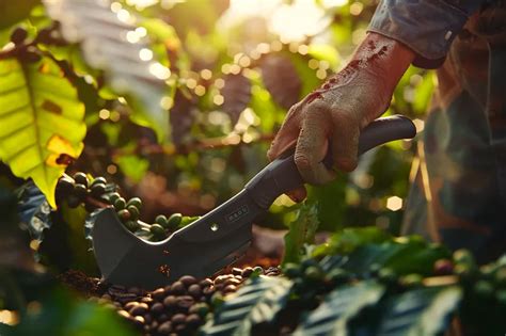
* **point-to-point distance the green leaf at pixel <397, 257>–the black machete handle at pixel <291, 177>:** 0.36 m
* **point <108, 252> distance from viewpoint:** 1.44 m
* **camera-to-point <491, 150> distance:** 2.05 m
